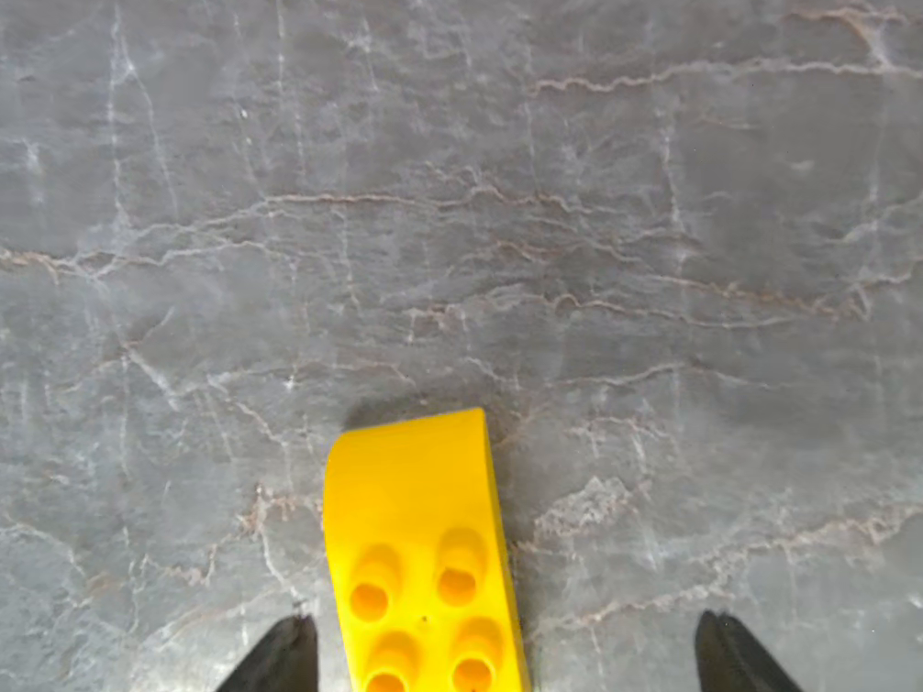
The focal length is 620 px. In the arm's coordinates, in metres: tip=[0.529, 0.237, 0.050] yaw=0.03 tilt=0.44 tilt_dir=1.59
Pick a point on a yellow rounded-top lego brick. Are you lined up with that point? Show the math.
Yellow rounded-top lego brick: pixel (422, 577)
Spot straight below the gripper: (512, 590)
Offset right in the image ≈ -0.017 m
Offset up in the image ≈ 0.002 m
Image right, in the arm's axes = (cos(yaw), sin(yaw)) = (cos(0.03), sin(0.03)) = (1.000, 0.030)
Image up, in the arm's axes = (-sin(yaw), cos(yaw)) = (-0.030, 1.000)
Move = offset right · image right + offset up · image up = -0.017 · (1.000, 0.030) + 0.002 · (-0.030, 1.000) = (-0.017, 0.001) m
New position = tip + move = (0.529, 0.237) + (-0.017, 0.001) = (0.512, 0.238) m
Length of the move = √((-0.017)² + 0.001²) = 0.017 m
Lined up (within 0.02 m)? 0.017 < 0.02, so yes
